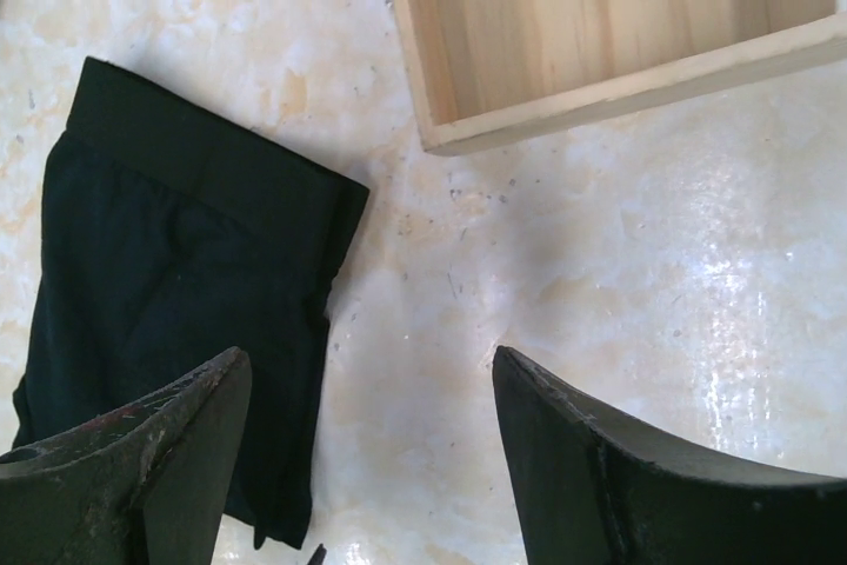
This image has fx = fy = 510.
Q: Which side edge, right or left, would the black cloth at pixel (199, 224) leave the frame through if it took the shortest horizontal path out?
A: Left.
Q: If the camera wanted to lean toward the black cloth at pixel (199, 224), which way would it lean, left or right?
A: Left.
